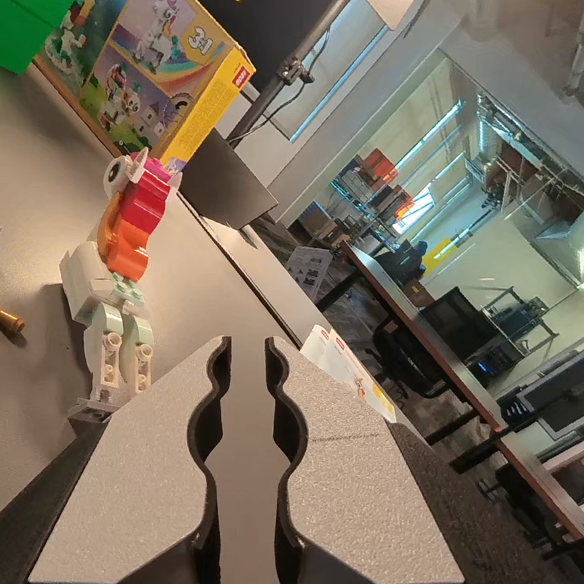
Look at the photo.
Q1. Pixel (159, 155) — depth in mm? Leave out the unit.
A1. 418

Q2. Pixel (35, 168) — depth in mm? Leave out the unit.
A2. 297

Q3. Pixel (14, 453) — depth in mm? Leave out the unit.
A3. 132

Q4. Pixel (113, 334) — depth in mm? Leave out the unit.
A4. 175

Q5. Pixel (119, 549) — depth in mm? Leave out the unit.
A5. 59

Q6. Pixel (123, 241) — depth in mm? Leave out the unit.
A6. 205

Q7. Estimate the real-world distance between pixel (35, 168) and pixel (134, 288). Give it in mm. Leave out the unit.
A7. 158

